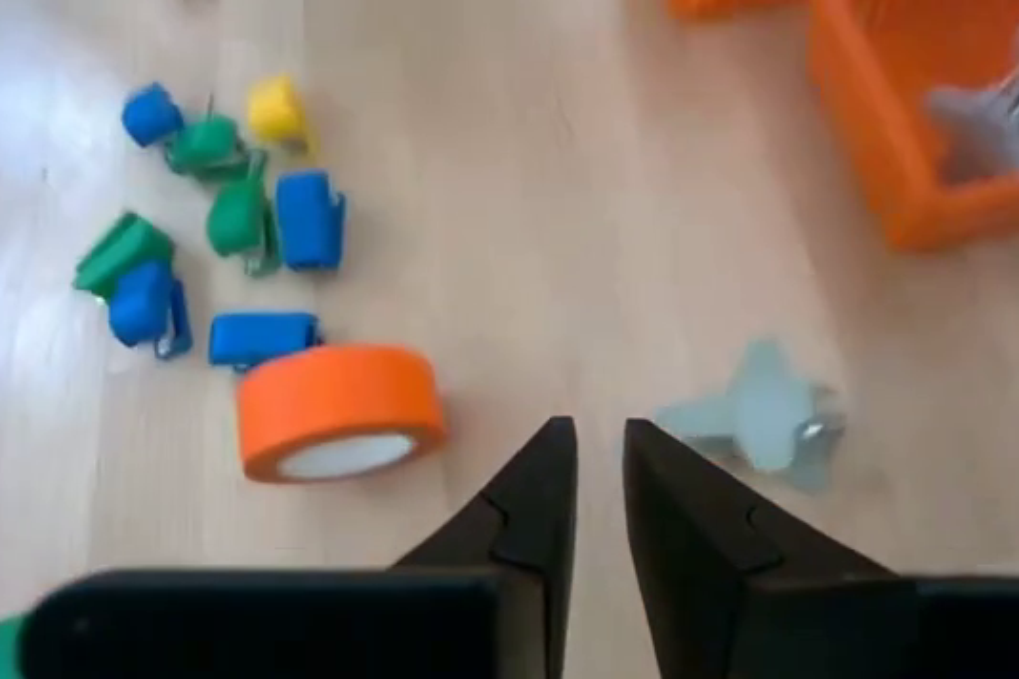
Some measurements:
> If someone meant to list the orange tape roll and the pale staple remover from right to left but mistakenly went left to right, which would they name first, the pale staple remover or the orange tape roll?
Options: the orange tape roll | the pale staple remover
the orange tape roll
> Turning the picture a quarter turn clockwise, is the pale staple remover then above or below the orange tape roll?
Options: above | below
below
